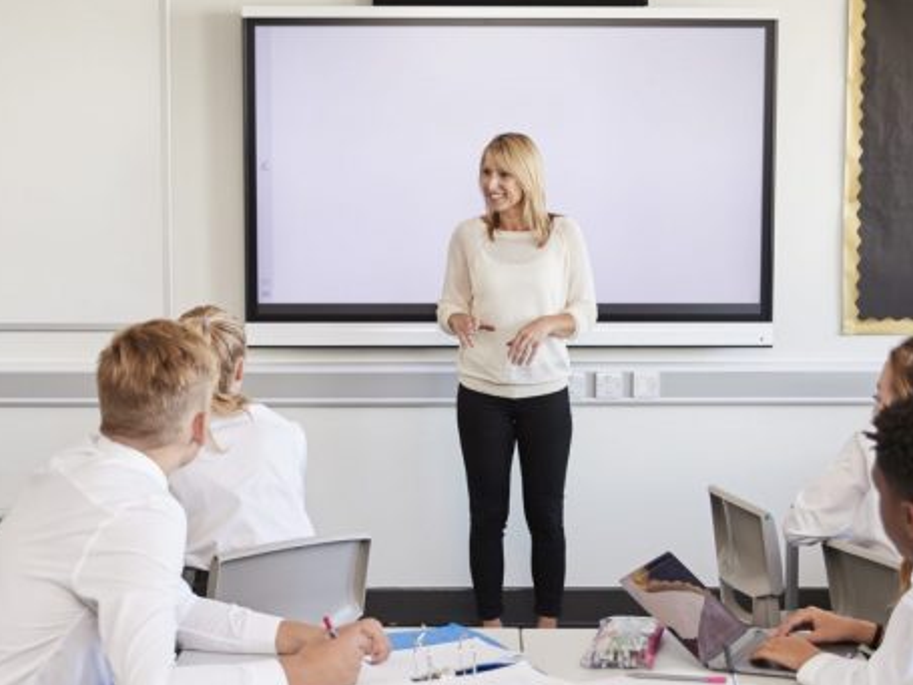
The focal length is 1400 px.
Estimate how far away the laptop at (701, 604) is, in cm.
232.8
